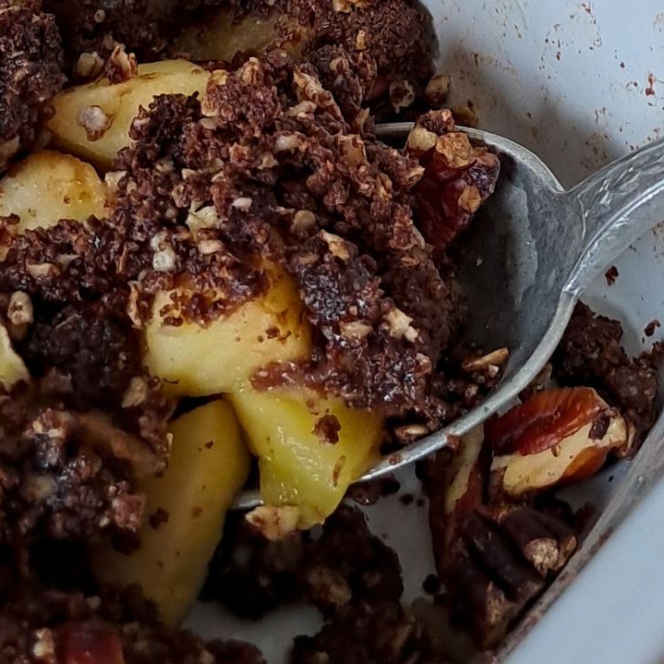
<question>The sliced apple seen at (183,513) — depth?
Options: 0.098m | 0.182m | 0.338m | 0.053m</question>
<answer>0.338m</answer>
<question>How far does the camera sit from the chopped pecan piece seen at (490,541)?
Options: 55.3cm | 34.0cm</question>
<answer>34.0cm</answer>
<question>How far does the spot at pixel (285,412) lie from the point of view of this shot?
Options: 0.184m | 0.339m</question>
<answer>0.339m</answer>
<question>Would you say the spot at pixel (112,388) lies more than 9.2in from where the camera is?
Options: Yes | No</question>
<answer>Yes</answer>
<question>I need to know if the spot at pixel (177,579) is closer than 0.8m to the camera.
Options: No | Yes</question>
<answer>Yes</answer>
